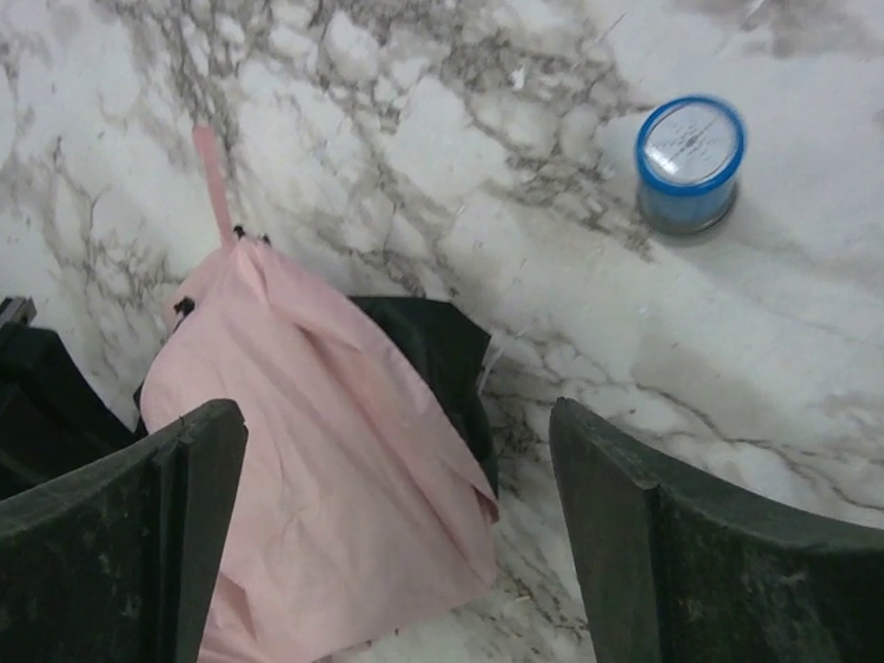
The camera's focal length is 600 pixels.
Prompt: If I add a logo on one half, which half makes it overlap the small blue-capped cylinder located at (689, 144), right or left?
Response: right

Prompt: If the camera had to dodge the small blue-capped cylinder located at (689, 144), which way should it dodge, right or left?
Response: left

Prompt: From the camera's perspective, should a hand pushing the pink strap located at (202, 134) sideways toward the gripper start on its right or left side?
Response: left

